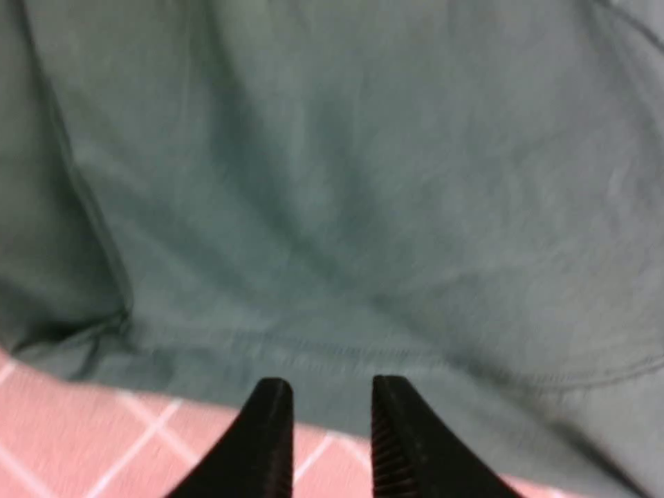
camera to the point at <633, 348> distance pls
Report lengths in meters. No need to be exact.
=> 0.26 m
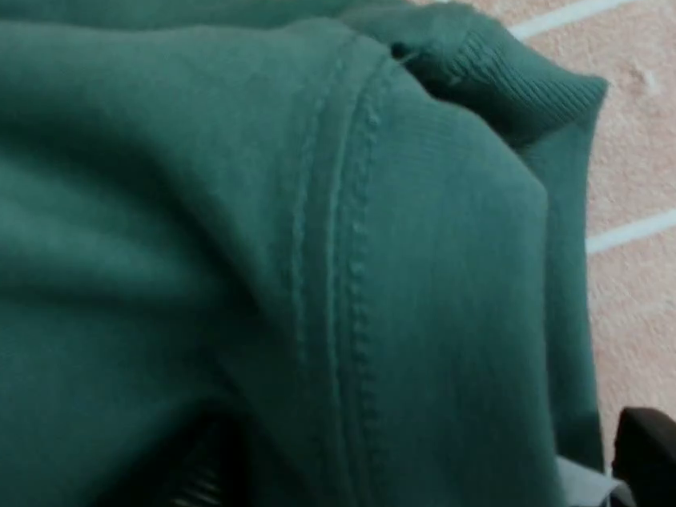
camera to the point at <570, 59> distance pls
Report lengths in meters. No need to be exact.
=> 0.14 m
